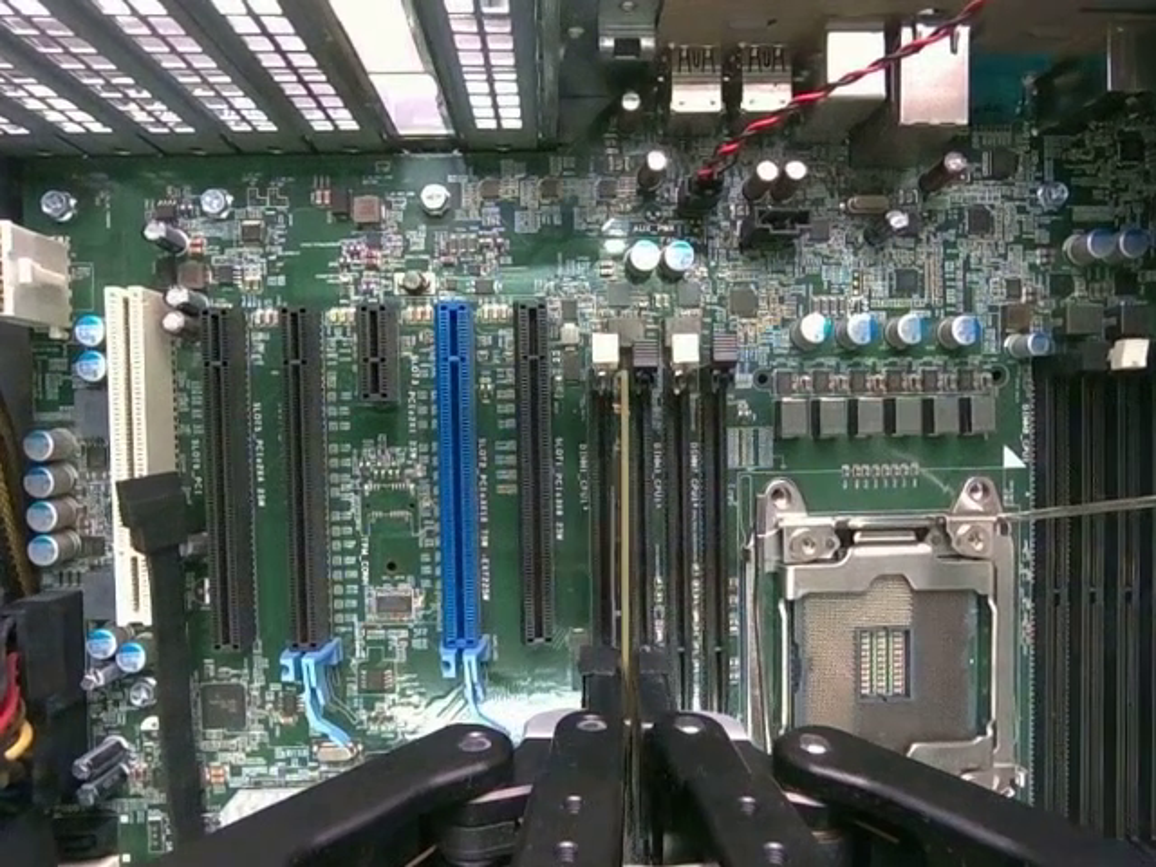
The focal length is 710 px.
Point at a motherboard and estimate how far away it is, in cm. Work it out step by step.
Position in the image: (495, 416)
Edges: (46, 514), (1031, 466)
Apparent size = sqrt((1031 - 46)^2 + (514 - 466)^2) = 986 px
Real size: about 26.6 cm
Depth = focal length * real size / apparent size = 710 * 26.6 / 986 = 19.2 cm
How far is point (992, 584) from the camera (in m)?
0.193
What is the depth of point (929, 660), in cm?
19.5
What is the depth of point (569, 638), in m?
0.195
